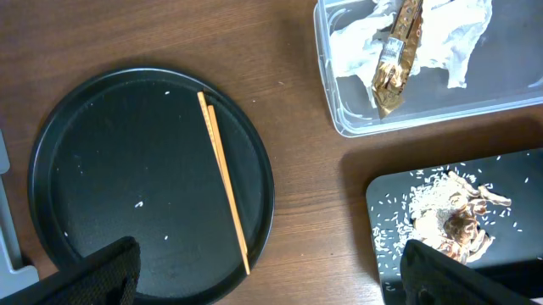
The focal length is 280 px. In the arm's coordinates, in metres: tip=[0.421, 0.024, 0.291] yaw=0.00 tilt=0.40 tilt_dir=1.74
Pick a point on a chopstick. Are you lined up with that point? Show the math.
Chopstick: pixel (208, 110)
Spot straight below the gripper: (284, 169)
Offset right in the image ≈ -0.108 m
Offset up in the image ≈ 0.083 m
Image right, in the arm's axes = (cos(yaw), sin(yaw)) = (cos(0.00), sin(0.00)) = (1.000, 0.000)
Image up, in the arm's axes = (-sin(yaw), cos(yaw)) = (0.000, 1.000)
Move = offset right × image right + offset up × image up = -0.108 × (1.000, 0.000) + 0.083 × (0.000, 1.000) = (-0.108, 0.083) m
Target = tip + move = (0.421, 0.024) + (-0.108, 0.083) = (0.313, 0.107) m
Distance to move = √((-0.108)² + 0.083²) = 0.136 m
Lined up (within 0.02 m)? 0.136 ≥ 0.02, so no
